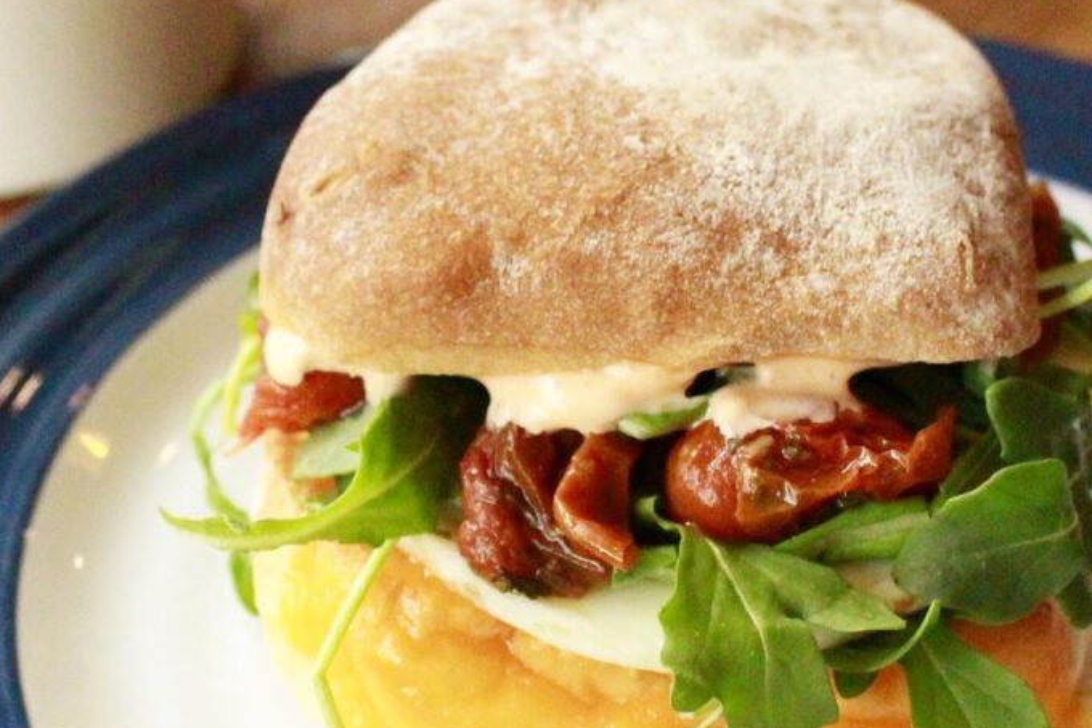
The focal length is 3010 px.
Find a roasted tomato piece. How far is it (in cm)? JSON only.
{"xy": [800, 470], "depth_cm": 39.3}
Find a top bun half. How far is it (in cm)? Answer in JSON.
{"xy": [656, 180], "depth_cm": 39.7}
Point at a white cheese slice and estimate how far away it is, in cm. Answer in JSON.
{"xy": [559, 617], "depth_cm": 40.2}
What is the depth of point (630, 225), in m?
0.394
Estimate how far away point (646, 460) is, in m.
0.408
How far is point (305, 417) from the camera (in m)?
0.430
